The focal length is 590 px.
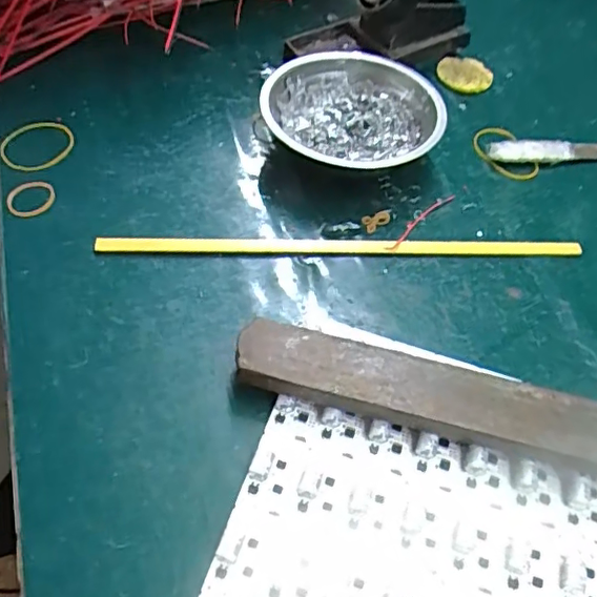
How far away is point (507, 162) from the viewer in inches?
17.52

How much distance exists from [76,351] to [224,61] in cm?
30.1

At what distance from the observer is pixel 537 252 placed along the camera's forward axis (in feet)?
1.314

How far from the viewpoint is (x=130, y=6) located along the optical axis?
20.13 inches

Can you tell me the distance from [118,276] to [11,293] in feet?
0.212

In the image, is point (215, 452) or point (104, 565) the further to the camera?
point (215, 452)

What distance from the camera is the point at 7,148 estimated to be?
0.428 meters

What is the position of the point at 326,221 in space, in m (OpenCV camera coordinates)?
(0.019, -0.052, 0.401)

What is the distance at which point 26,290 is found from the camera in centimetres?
36.0

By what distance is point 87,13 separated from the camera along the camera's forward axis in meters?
0.508

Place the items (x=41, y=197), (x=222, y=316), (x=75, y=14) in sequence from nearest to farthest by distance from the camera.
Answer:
(x=222, y=316) → (x=41, y=197) → (x=75, y=14)

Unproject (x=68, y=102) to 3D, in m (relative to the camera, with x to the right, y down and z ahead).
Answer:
(-0.174, -0.148, 0.450)

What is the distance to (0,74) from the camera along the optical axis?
0.470m

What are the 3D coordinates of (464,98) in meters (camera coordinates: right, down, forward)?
(0.139, -0.168, 0.500)

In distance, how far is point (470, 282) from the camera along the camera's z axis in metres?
0.381

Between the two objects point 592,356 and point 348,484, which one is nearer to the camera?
point 348,484

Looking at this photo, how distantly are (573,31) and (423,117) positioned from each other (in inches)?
10.38

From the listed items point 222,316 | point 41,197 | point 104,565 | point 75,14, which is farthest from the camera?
point 75,14

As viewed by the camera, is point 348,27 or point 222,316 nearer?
point 222,316

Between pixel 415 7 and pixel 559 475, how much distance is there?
0.372 m

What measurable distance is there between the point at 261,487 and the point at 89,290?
0.520 feet

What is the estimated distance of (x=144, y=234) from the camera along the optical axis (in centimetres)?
38.4

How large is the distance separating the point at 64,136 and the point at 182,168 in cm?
9.2
